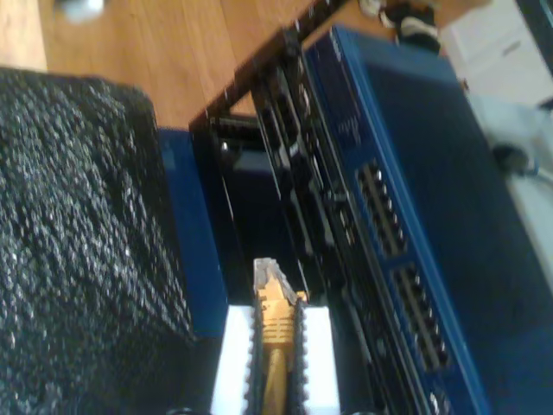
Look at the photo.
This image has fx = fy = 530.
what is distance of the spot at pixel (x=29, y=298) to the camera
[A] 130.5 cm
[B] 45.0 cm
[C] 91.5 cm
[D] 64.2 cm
[B] 45.0 cm
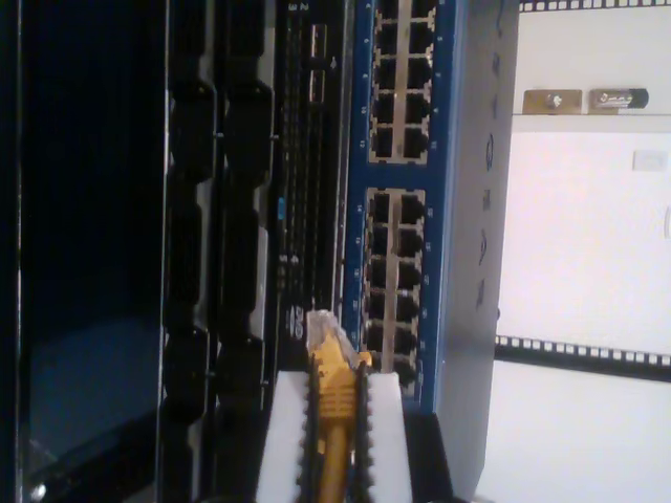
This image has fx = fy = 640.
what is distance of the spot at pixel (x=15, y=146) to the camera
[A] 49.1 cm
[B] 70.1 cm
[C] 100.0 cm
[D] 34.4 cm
[D] 34.4 cm
